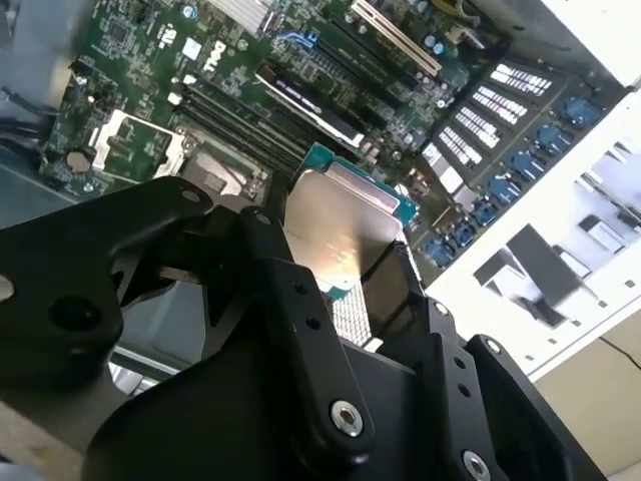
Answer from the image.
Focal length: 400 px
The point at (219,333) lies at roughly 94 mm from the camera.
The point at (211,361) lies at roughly 71 mm from the camera.
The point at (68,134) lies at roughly 359 mm from the camera.
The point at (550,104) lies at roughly 244 mm from the camera.
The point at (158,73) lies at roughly 333 mm from the camera.
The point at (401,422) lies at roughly 75 mm from the camera.
